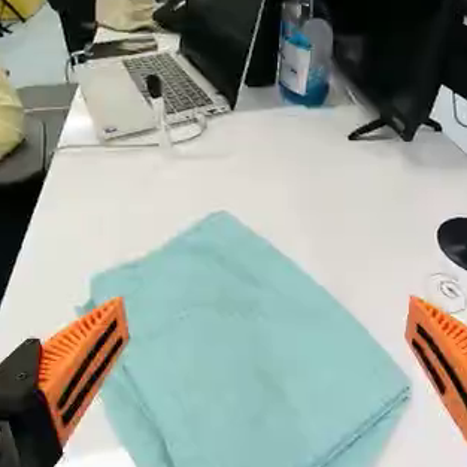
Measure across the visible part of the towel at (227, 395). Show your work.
Real span ≈ 20.5 cm
Opposite edges: (132, 453), (355, 319)
Span in pixels = √((355 - 132)² + (453 - 319)²) = 260 px
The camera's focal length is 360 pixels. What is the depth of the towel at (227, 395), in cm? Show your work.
Distance from the camera = focal length · real span / span in pixels = 360 · 20.5 / 260 = 28.4 cm
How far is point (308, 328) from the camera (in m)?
0.316
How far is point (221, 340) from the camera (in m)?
0.312
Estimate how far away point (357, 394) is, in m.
0.272
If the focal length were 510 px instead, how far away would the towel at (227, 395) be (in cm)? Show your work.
Distance from the camera = focal length · real span / span in pixels = 510 · 20.5 / 260 = 40.2 cm
